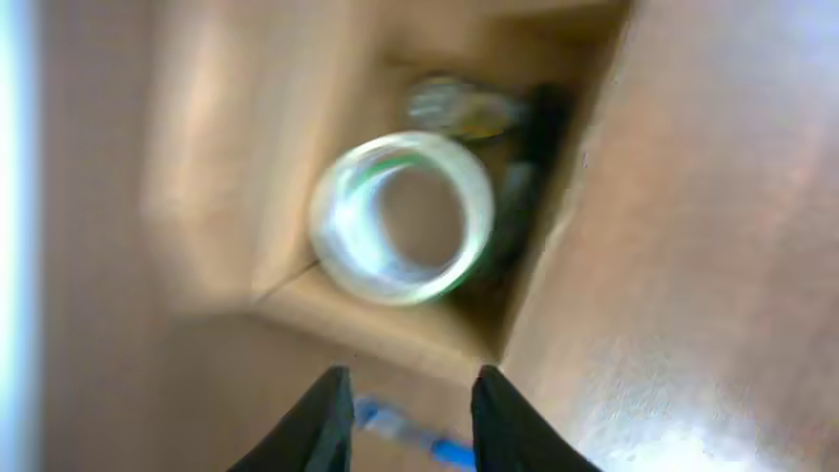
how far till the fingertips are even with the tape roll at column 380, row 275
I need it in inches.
around 5.7 inches
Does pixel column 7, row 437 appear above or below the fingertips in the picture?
below
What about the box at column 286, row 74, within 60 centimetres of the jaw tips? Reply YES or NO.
YES
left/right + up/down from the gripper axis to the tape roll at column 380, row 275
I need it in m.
left by 0.023 metres, down by 0.059 metres
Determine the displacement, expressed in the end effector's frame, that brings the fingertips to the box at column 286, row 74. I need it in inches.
left by 3.7 inches, up by 1.7 inches, forward by 9.9 inches
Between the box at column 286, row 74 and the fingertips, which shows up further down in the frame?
the fingertips
